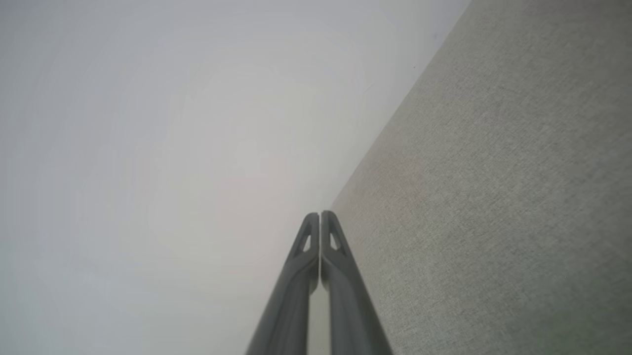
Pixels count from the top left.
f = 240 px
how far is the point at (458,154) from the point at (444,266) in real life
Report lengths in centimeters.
10.0cm.
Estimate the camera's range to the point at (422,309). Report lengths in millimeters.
197mm.
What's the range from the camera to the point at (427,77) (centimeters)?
32.8cm.
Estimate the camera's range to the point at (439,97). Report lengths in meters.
0.282m.
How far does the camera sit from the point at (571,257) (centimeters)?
12.5cm.
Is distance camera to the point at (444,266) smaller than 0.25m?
Yes.
